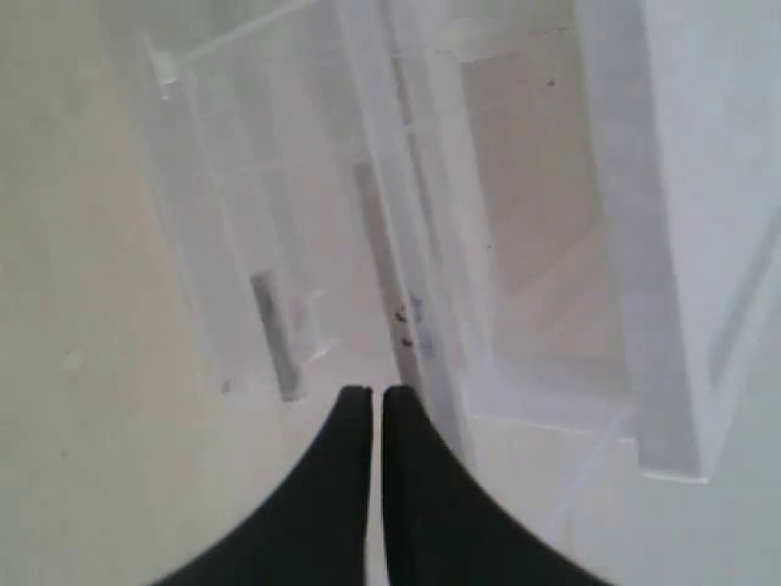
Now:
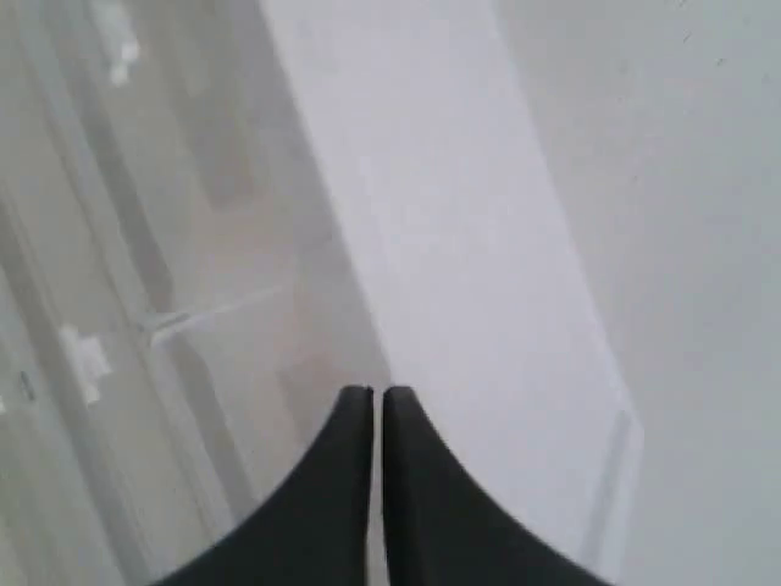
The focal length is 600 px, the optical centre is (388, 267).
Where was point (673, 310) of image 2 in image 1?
out of view
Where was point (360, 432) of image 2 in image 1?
on the gripper
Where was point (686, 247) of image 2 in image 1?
out of view
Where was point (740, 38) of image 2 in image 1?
out of view
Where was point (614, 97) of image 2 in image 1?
out of view
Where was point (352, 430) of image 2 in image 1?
on the gripper
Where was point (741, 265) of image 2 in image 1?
out of view
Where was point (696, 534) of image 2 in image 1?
out of view
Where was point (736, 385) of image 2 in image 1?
out of view
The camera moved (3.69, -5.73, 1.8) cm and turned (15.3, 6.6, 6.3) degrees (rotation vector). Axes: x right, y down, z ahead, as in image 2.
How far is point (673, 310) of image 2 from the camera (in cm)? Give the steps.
Match in image 1: out of view, so can't triangulate
Depth by eye ≈ 49.0 cm
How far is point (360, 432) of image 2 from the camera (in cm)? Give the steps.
Match in image 1: it moves with the camera, so can't triangulate
Depth by eye ≈ 9.6 cm
